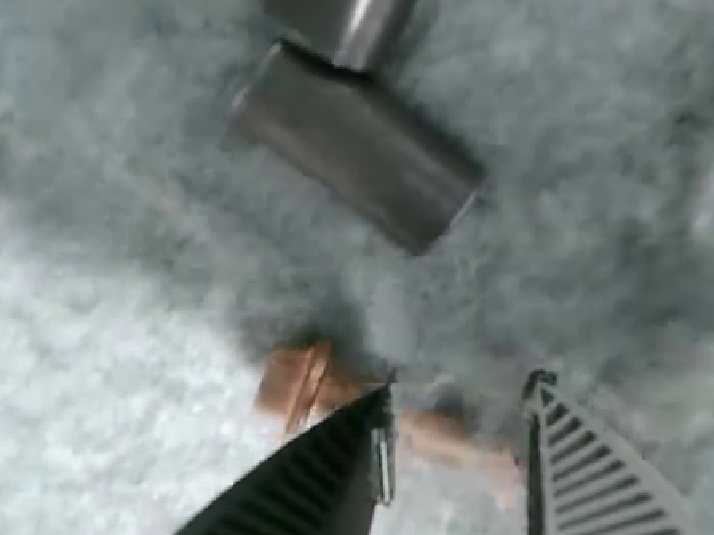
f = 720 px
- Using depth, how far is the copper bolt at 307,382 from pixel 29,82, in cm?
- 6.6 cm.
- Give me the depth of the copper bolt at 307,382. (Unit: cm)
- 12.9 cm.
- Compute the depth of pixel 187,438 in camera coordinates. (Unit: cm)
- 14.6 cm.
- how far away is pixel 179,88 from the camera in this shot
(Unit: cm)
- 11.6 cm.
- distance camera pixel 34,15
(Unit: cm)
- 11.6 cm.
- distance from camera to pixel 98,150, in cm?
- 12.3 cm.
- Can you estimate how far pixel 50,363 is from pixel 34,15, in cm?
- 6.5 cm.
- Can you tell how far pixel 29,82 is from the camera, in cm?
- 12.0 cm.
